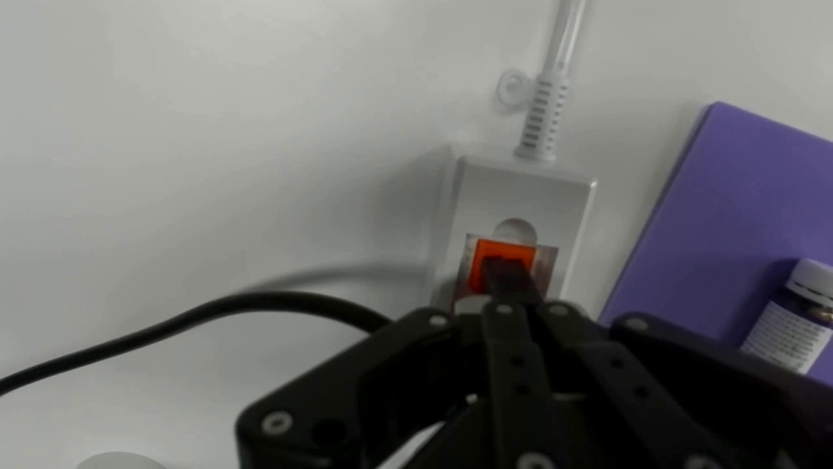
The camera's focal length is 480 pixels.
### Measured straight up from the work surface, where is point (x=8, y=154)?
Approximately 0.000 meters

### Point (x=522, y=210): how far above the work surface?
Approximately 0.039 meters

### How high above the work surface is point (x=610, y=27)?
Approximately 0.000 meters

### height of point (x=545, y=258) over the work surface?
Approximately 0.040 meters

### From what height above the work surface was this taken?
Approximately 0.200 meters

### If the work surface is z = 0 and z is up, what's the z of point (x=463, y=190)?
Approximately 0.039 meters

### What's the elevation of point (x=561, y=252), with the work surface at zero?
Approximately 0.039 meters

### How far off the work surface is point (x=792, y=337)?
Approximately 0.022 meters

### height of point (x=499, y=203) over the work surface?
Approximately 0.039 meters

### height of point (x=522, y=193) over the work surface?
Approximately 0.039 meters

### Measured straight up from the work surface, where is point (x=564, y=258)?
Approximately 0.040 meters

